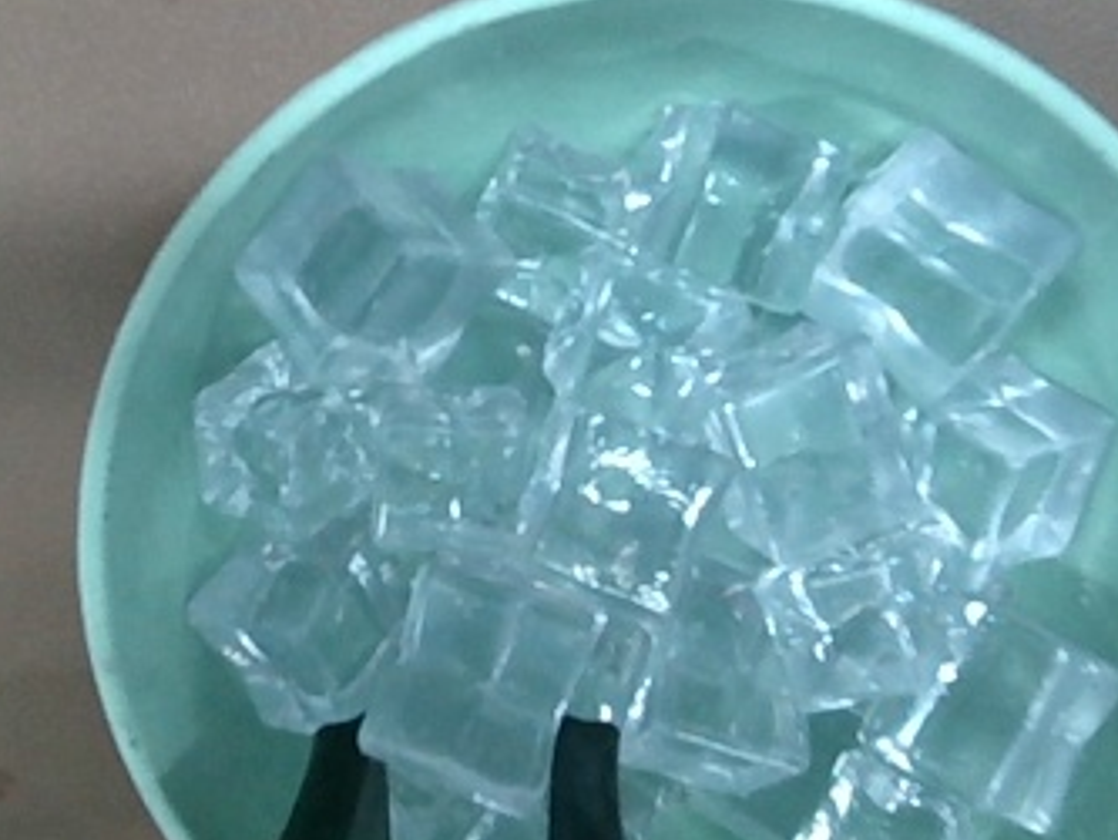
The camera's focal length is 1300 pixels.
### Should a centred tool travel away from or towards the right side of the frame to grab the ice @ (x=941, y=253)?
towards

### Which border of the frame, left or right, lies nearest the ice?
right

